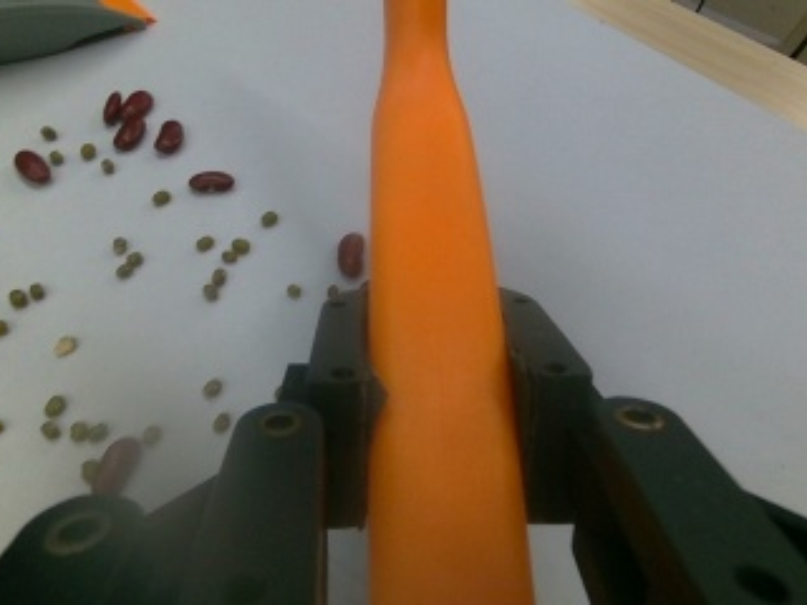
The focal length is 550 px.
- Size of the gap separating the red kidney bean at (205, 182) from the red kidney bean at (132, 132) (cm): 2.9 centimetres
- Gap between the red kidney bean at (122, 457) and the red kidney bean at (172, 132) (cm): 10.5 centimetres
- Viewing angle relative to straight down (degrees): 34°
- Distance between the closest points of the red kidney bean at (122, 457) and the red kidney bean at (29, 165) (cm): 9.7 centimetres
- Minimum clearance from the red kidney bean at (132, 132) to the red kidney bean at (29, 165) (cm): 2.4 centimetres
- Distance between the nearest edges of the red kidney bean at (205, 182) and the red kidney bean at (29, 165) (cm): 4.6 centimetres
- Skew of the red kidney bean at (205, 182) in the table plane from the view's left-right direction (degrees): 6°
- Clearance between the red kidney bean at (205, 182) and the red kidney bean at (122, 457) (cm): 8.6 centimetres
